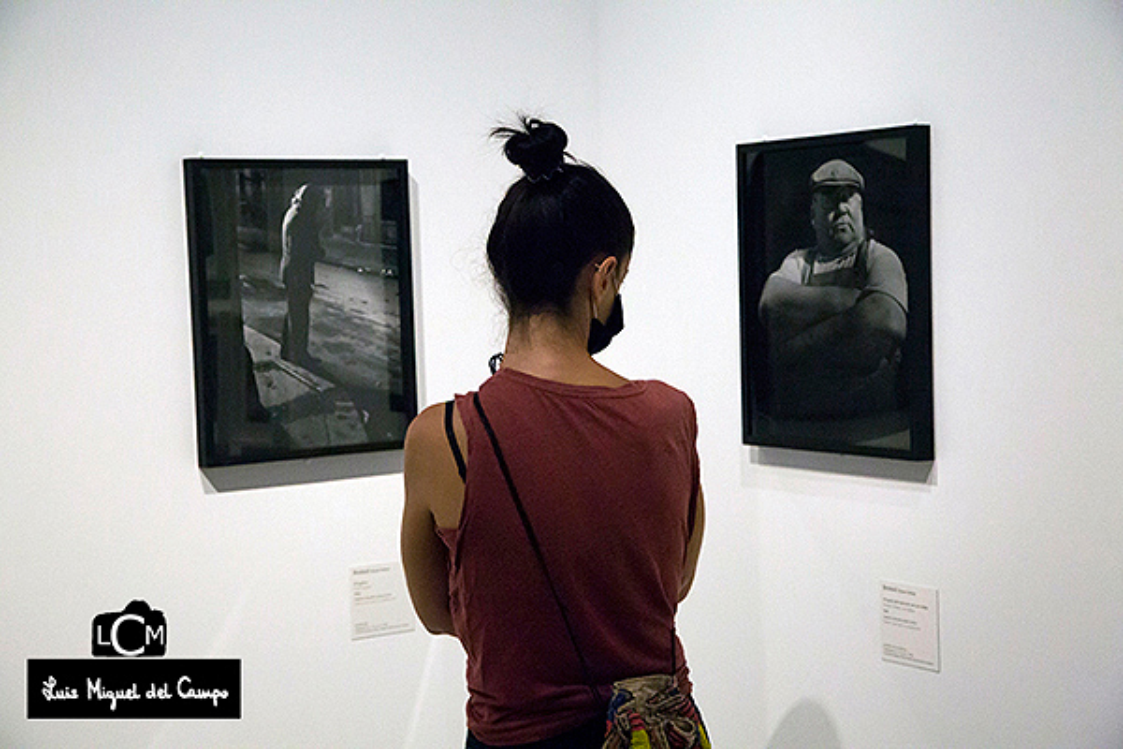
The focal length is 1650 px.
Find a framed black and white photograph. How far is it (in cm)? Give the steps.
Position in the image: (839, 291)
Endpoints: (835, 137), (839, 452)
Span in the image = √((839 − 835)² + (452 − 137)²) = 315 px
Physical span ≈ 59.9 cm
Depth = focal length × physical span / span in the image = 1650 × 59.9 / 315 = 313.8 cm
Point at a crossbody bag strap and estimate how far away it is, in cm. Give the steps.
Position in the image: (536, 543)
Endpoints: (476, 394), (599, 701)
Span in the image = √((599 − 476)² + (701 − 394)²) = 331 px
Physical span ≈ 49.8 cm
Depth = focal length × physical span / span in the image = 1650 × 49.8 / 331 = 248.2 cm
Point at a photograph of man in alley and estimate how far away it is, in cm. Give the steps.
Position in the image: (302, 306)
Endpoints: (298, 160), (306, 455)
Span in the image = √((306 − 298)² + (455 − 160)²) = 295 px
Physical span ≈ 60.2 cm
Depth = focal length × physical span / span in the image = 1650 × 60.2 / 295 = 336.7 cm
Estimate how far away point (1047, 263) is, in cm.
284.4
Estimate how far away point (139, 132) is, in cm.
322.7
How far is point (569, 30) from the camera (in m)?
3.715
